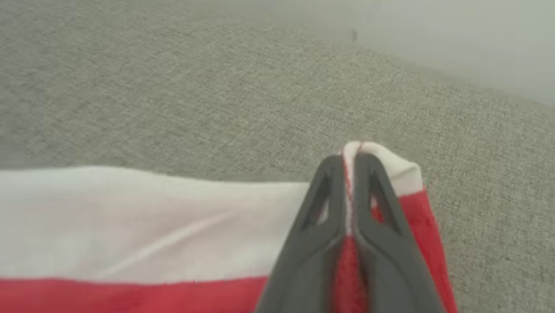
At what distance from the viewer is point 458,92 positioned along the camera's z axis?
144mm

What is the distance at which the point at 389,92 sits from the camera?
0.146 meters

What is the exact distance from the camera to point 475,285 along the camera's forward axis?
0.307 feet

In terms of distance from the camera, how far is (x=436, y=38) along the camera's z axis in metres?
0.317

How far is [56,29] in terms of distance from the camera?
18.2cm

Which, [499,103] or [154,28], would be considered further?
[154,28]

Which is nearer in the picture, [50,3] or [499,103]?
[499,103]

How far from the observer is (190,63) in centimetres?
16.2

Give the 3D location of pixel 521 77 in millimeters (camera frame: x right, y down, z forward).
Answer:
(182, -60, 299)

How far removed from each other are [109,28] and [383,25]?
0.219m

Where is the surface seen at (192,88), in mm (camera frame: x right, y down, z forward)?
(-27, -22, 152)

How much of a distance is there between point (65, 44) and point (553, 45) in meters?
0.285

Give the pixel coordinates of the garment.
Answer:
(20,301)

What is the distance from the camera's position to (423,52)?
0.331 metres

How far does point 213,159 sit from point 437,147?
0.066 meters

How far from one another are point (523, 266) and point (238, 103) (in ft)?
0.317

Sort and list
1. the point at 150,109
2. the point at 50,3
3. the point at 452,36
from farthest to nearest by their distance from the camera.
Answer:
the point at 452,36
the point at 50,3
the point at 150,109

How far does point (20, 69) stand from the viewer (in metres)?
0.163
